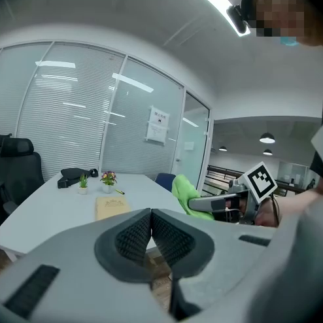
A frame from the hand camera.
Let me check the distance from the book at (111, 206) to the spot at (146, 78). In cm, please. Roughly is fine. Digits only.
159
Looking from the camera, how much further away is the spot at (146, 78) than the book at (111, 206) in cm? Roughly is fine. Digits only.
75
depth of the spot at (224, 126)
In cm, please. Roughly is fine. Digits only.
342
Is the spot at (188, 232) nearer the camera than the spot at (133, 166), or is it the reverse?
spot at (188, 232)
